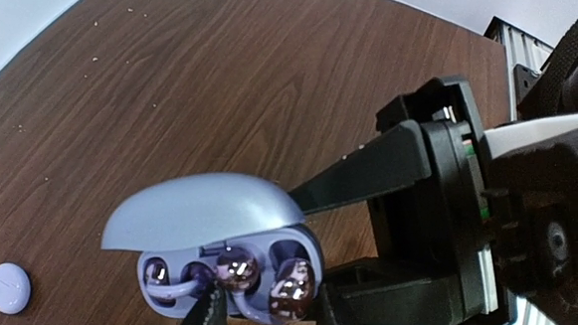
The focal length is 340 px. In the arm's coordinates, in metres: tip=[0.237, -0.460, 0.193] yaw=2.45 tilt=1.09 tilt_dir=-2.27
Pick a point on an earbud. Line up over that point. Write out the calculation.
Earbud: at (291, 294)
Spot straight below the gripper: (271, 298)
Error right in the image ≈ 0.004 m
Error up in the image ≈ 0.000 m
Image right, in the arm's axes = (cos(yaw), sin(yaw)) = (cos(2.45), sin(2.45)) = (-0.770, 0.638)
Image up, in the arm's axes = (-sin(yaw), cos(yaw)) = (-0.638, -0.770)
Move = error right × image right + error up × image up = 0.004 × (-0.770, 0.638) + 0.000 × (-0.638, -0.770) = (-0.003, 0.003) m
Goal = tip + move = (0.237, -0.460) + (-0.003, 0.003) = (0.234, -0.457) m
Distance to move = √((-0.003)² + 0.003²) = 0.004 m
Already lined up (within 0.02 m)? 0.004 < 0.02, so yes
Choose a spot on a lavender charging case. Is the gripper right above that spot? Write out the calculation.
Lavender charging case: at (183, 220)
Spot straight below the gripper: (271, 298)
Error right in the image ≈ -0.024 m
Error up in the image ≈ 0.015 m
Image right, in the arm's axes = (cos(yaw), sin(yaw)) = (cos(2.45), sin(2.45)) = (-0.770, 0.638)
Image up, in the arm's axes = (-sin(yaw), cos(yaw)) = (-0.638, -0.770)
Move = error right × image right + error up × image up = -0.024 × (-0.770, 0.638) + 0.015 × (-0.638, -0.770) = (0.009, -0.027) m
Goal = tip + move = (0.237, -0.460) + (0.009, -0.027) = (0.246, -0.487) m
Distance to move = √(0.009² + (-0.027)²) = 0.028 m
Lined up (within 0.02 m)? 0.028 ≥ 0.02, so no
